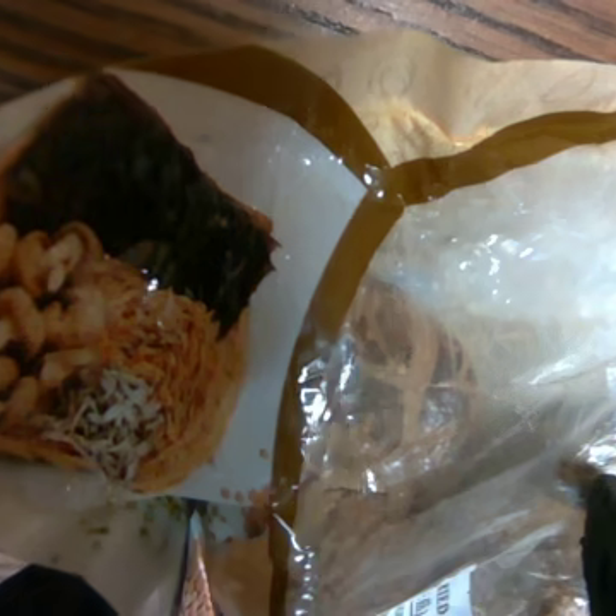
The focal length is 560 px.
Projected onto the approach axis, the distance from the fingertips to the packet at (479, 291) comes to 1.0 cm.
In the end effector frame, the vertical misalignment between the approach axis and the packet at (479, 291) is 3.6 cm up.
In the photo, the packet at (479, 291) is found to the right of the gripper.
